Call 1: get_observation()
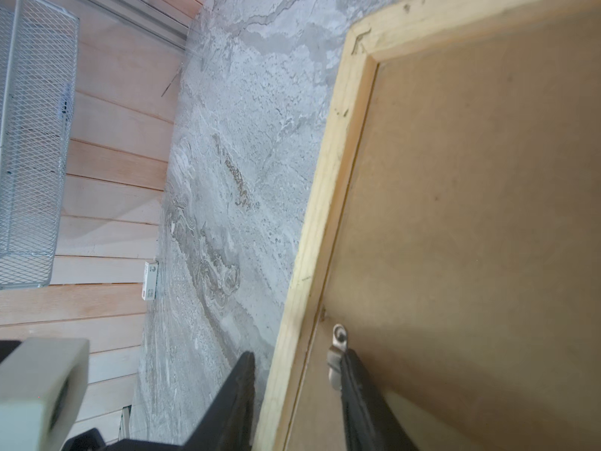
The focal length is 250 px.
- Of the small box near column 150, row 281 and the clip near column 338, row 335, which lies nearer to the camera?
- The clip.
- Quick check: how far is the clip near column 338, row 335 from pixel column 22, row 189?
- 52.3 centimetres.
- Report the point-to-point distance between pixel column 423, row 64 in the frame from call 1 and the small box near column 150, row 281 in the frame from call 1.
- 45.7 centimetres.
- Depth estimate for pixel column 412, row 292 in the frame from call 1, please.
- 8.2 centimetres.
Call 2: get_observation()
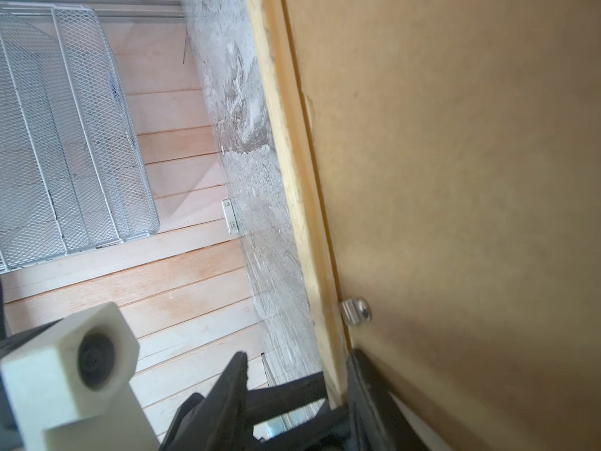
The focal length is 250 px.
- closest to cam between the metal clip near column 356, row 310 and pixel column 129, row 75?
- The metal clip near column 356, row 310.
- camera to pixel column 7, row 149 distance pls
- 42.6 centimetres.
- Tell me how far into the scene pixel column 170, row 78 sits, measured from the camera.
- 51.0 centimetres.
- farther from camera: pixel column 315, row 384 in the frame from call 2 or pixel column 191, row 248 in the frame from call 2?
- Pixel column 191, row 248 in the frame from call 2.
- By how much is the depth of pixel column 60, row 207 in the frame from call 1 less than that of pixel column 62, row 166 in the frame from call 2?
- 5.9 centimetres.
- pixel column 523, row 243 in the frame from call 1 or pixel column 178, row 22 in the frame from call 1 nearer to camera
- Pixel column 523, row 243 in the frame from call 1.
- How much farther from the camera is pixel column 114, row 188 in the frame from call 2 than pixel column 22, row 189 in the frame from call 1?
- 9.8 centimetres.
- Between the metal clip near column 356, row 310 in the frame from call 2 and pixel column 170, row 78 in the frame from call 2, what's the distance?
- 59.9 centimetres.
